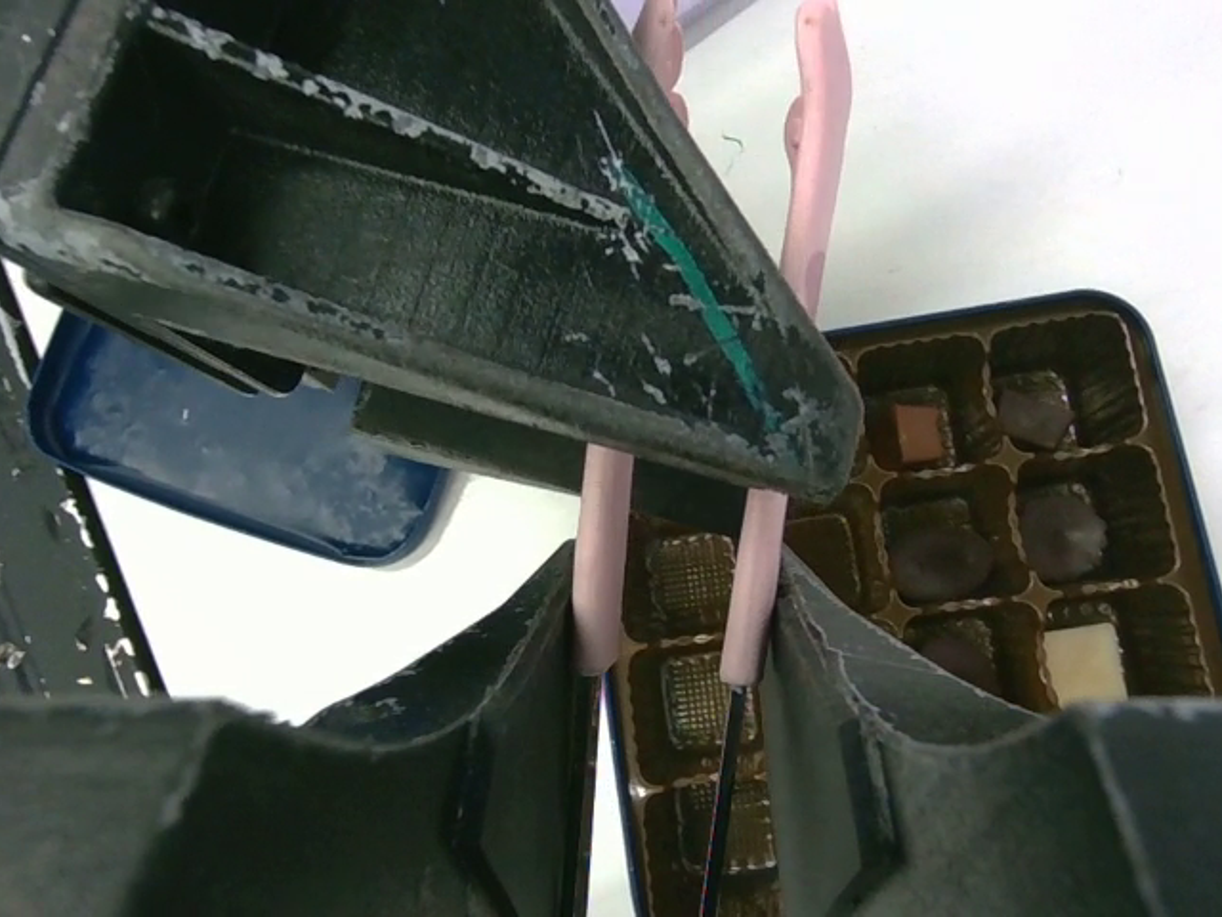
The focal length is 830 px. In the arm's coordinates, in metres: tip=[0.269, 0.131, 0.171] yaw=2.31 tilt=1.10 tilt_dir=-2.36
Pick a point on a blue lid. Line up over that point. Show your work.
Blue lid: at (254, 463)
Where the gripper would land: (710, 592)
Gap right in the picture ≈ -0.187 m
Gap up in the picture ≈ 0.054 m
Picture right, in the arm's axes = (cos(yaw), sin(yaw)) = (cos(2.31), sin(2.31)) = (-0.674, 0.739)
Picture up, in the arm's axes = (-sin(yaw), cos(yaw)) = (-0.739, -0.674)
Move = gap right × picture right + gap up × picture up = -0.187 × (-0.674, 0.739) + 0.054 × (-0.739, -0.674) = (0.086, -0.175) m
Target = tip + move = (0.269, 0.131) + (0.086, -0.175) = (0.355, -0.044) m
Length of the move = √(0.086² + (-0.175)²) = 0.195 m
Lined up already (within 0.02 m)? 0.195 ≥ 0.02, so no
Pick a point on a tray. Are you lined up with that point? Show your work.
Tray: at (1058, 344)
Where the gripper would land: (710, 592)
Gap right in the picture ≈ 0.117 m
Gap up in the picture ≈ 0.080 m
Picture right, in the arm's axes = (cos(yaw), sin(yaw)) = (cos(2.31), sin(2.31)) = (-0.674, 0.739)
Picture up, in the arm's axes = (-sin(yaw), cos(yaw)) = (-0.739, -0.674)
Move = gap right × picture right + gap up × picture up = 0.117 × (-0.674, 0.739) + 0.080 × (-0.739, -0.674) = (-0.138, 0.033) m
Target = tip + move = (0.269, 0.131) + (-0.138, 0.033) = (0.131, 0.164) m
Length of the move = √((-0.138)² + 0.033²) = 0.142 m
Lined up (within 0.02 m)? 0.142 ≥ 0.02, so no
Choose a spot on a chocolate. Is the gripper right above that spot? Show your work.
Chocolate: at (1064, 530)
Where the gripper would land: (710, 592)
Gap right in the picture ≈ 0.121 m
Gap up in the picture ≈ 0.021 m
Picture right, in the arm's axes = (cos(yaw), sin(yaw)) = (cos(2.31), sin(2.31)) = (-0.674, 0.739)
Picture up, in the arm's axes = (-sin(yaw), cos(yaw)) = (-0.739, -0.674)
Move = gap right × picture right + gap up × picture up = 0.121 × (-0.674, 0.739) + 0.021 × (-0.739, -0.674) = (-0.097, 0.075) m
Target = tip + move = (0.269, 0.131) + (-0.097, 0.075) = (0.172, 0.206) m
Length of the move = √((-0.097)² + 0.075²) = 0.123 m
Lined up (within 0.02 m)? 0.123 ≥ 0.02, so no
